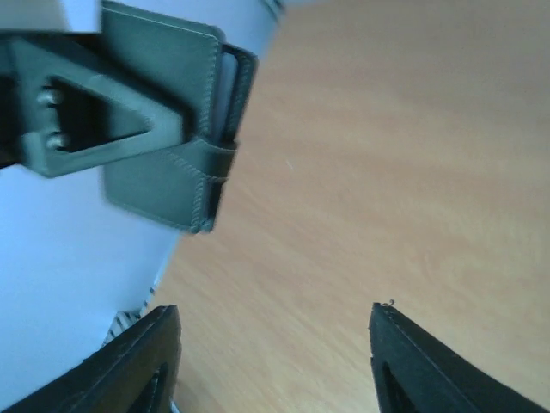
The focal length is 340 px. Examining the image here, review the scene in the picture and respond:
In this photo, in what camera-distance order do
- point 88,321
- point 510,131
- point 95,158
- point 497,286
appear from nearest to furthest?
point 95,158 → point 497,286 → point 510,131 → point 88,321

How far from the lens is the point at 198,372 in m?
0.489

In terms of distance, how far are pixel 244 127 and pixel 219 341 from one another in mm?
359

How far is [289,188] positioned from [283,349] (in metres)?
0.213

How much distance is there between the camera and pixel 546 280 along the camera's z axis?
258 mm

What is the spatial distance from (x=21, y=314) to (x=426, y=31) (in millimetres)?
760

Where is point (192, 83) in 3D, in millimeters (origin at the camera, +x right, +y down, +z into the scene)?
(-35, -54, 149)

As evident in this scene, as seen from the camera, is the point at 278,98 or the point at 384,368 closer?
the point at 384,368

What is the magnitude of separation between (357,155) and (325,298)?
6.95 inches

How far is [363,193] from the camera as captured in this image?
39.5 cm

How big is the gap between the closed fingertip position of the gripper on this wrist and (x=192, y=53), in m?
0.115

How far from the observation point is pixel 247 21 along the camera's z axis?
27.41 inches

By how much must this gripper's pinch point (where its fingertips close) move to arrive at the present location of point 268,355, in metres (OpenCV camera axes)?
(-0.006, 0.153, 0.319)

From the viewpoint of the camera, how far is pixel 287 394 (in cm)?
37.9

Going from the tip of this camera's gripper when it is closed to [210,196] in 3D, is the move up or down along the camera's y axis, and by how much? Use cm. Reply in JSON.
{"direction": "up", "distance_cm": 3.8}

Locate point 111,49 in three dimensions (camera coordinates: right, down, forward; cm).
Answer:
(-7.5, -7.2, 15.6)

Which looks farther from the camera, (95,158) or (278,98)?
(278,98)

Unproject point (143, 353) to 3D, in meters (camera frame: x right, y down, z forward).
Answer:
(-0.027, 0.031, 0.070)

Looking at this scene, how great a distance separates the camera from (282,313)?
42.0cm

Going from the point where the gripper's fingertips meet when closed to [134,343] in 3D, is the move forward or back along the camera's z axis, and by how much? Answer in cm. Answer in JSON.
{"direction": "back", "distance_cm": 2.7}

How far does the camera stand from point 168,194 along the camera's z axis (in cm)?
17.9

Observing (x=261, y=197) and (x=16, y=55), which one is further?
(x=261, y=197)

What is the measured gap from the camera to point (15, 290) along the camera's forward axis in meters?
0.563

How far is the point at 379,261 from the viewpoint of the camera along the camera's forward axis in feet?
1.169

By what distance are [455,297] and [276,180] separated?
288 mm

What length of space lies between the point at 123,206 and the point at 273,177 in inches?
13.18

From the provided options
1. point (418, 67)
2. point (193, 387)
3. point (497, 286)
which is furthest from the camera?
point (193, 387)
